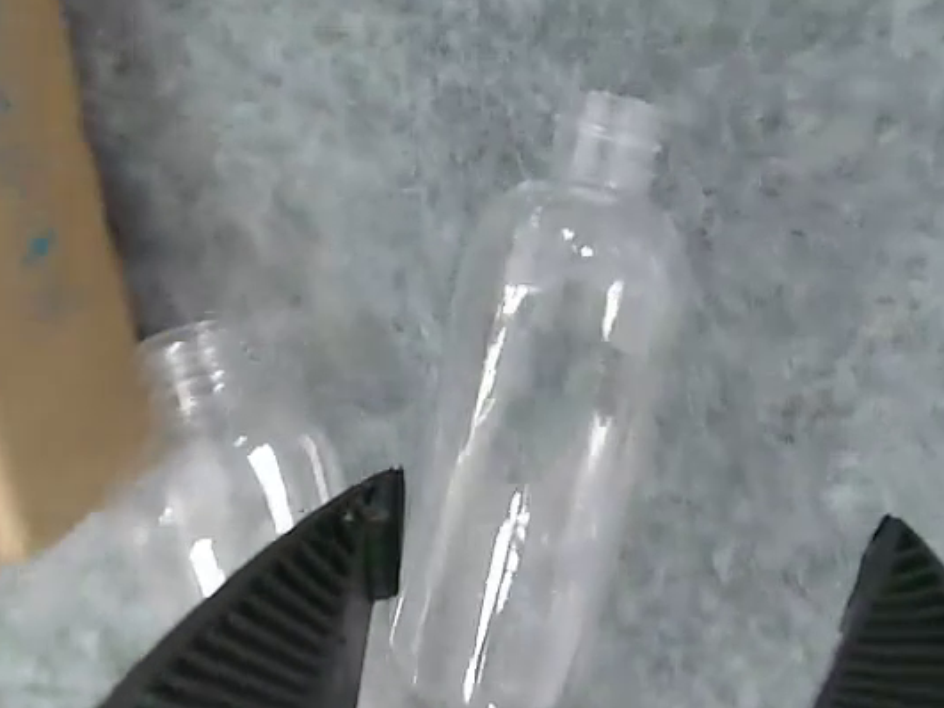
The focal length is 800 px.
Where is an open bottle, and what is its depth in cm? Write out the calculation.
Location: (546, 424)
Opposite edges: (442, 385), (648, 431)
Size in the image = sqrt((648 - 442)^2 + (431 - 385)^2) = 211 px
True size: about 4.7 cm
Depth = focal length * true size / size in the image = 800 * 4.7 / 211 = 17.8 cm
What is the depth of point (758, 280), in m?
0.170
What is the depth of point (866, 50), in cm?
15.8
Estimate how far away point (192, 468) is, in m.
0.183
